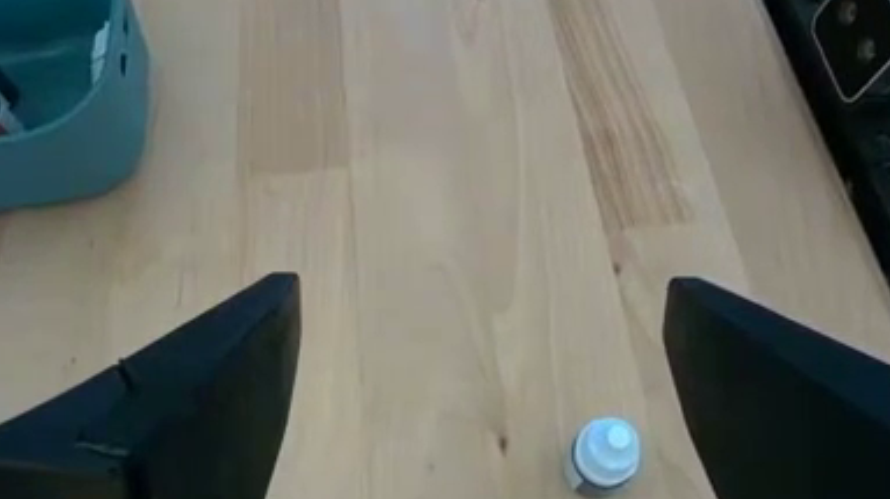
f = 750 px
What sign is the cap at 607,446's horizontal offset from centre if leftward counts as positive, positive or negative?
negative

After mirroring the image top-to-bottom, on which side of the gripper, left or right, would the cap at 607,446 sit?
right

